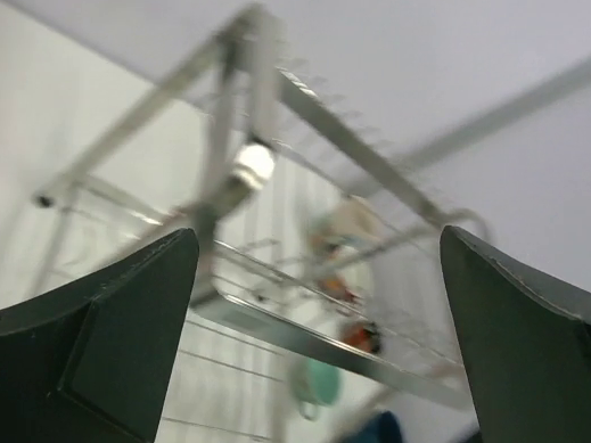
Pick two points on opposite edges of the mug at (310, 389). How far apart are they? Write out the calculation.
Actual size: about 8.2 cm
Opposite edges: (292, 389), (339, 389)
Apparent size = 339 - 292 = 47 px
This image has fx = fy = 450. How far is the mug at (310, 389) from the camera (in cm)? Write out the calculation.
Distance = focal length * actual size / apparent size = 450 * 8.2 / 47 = 78.5 cm
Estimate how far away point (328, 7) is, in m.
0.742
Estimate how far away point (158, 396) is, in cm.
11.5
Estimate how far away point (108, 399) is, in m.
0.089
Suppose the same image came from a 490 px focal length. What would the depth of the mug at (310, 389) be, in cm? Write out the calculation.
Distance = focal length * actual size / apparent size = 490 * 8.2 / 47 = 85.5 cm
